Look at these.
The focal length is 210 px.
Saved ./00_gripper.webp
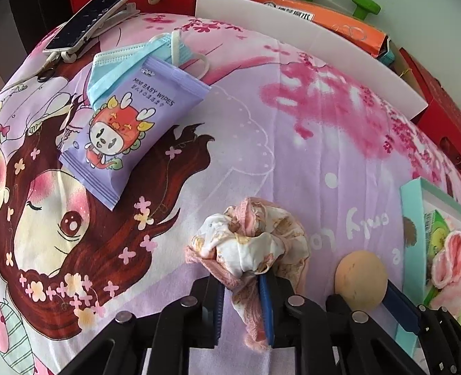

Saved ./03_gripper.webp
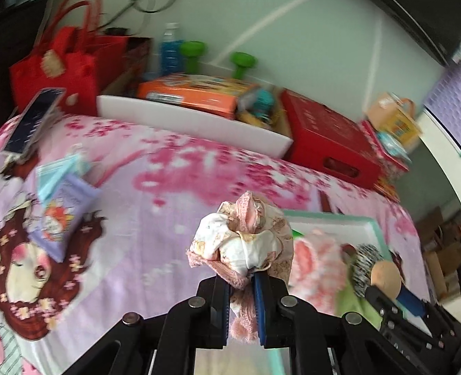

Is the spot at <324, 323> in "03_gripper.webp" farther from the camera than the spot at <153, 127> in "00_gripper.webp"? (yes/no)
no
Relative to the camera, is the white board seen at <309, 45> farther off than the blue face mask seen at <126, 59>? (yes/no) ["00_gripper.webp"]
yes
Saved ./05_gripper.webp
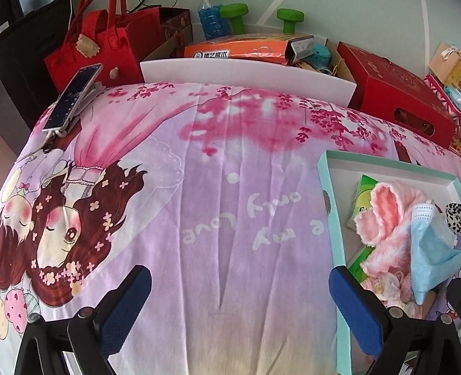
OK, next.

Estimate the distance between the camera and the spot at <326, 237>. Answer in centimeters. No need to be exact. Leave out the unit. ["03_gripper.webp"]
27
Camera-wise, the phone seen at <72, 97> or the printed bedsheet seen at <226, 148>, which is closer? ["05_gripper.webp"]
printed bedsheet
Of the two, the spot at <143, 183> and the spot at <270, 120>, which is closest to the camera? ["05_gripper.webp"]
spot at <143, 183>
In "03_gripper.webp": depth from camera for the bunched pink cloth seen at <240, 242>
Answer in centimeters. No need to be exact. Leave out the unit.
10
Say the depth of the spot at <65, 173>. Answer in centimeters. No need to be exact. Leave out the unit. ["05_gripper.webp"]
24
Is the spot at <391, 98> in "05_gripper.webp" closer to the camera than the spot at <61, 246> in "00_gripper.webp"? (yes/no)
no
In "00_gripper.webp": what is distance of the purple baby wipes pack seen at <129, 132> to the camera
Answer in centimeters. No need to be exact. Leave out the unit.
12
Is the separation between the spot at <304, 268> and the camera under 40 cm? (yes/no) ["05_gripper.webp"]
yes
